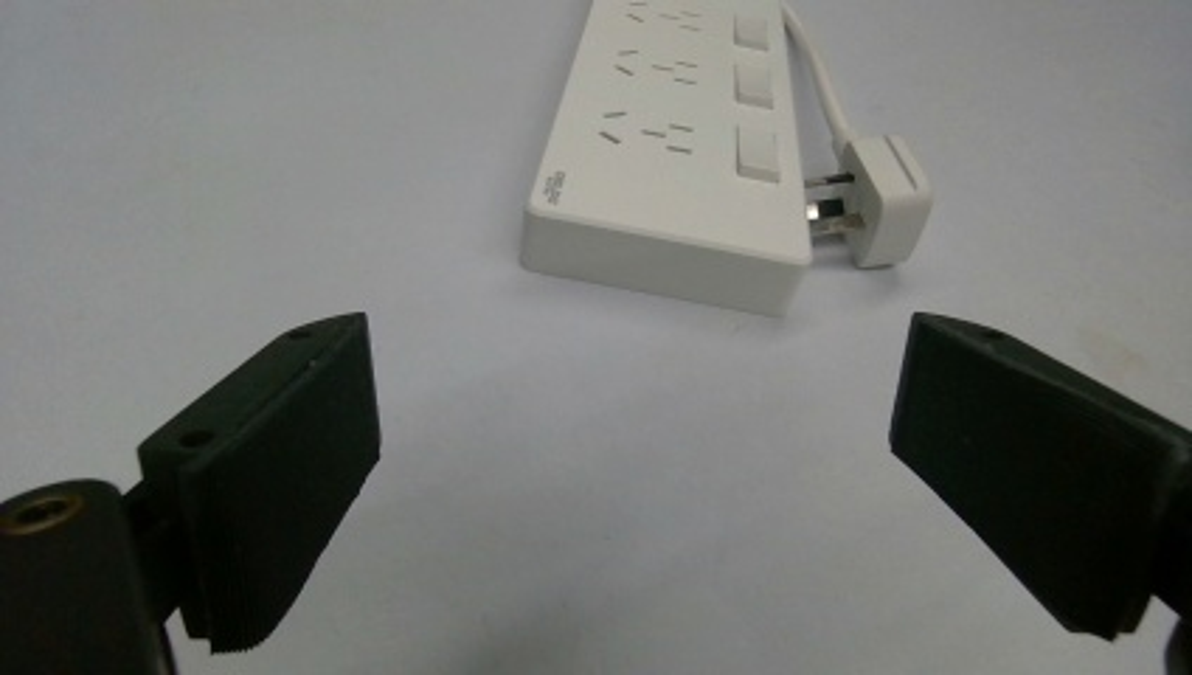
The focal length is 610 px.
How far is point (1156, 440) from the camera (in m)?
0.06
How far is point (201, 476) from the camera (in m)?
0.06
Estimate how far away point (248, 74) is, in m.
0.24
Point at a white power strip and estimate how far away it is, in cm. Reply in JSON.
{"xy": [667, 203], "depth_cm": 18.4}
